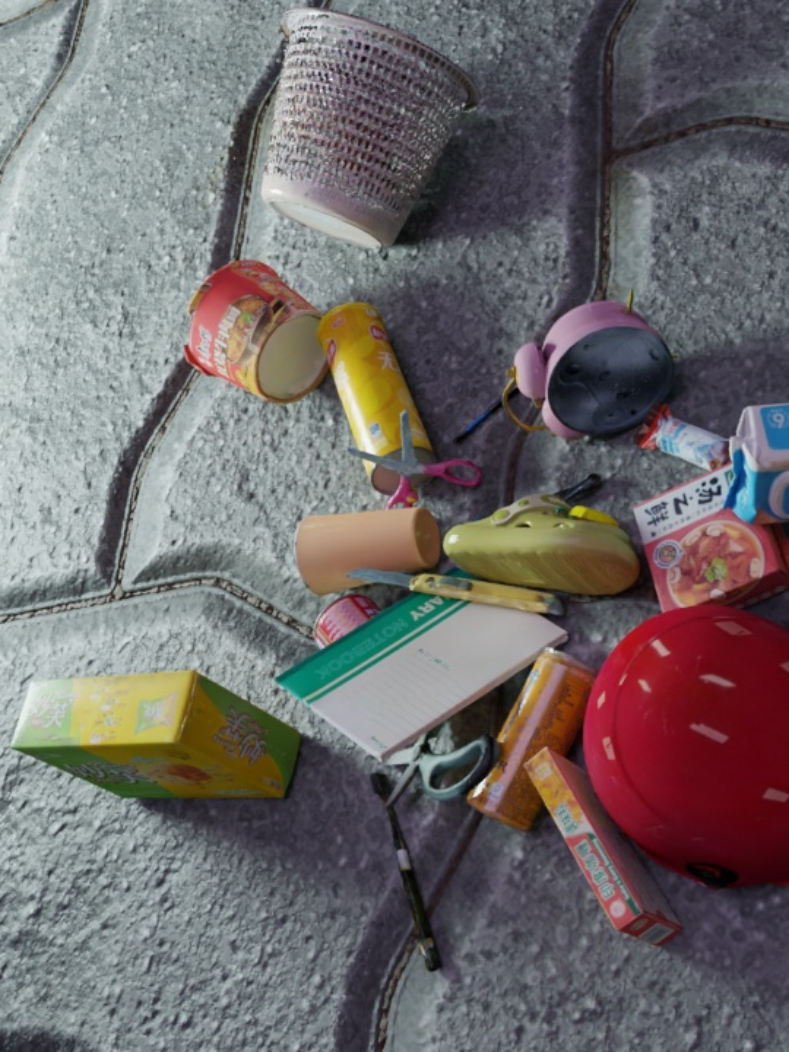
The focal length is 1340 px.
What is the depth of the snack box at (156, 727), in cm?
124.1
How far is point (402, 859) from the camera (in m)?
1.14
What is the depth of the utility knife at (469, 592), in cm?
120.9
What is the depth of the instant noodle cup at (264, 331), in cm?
143.0
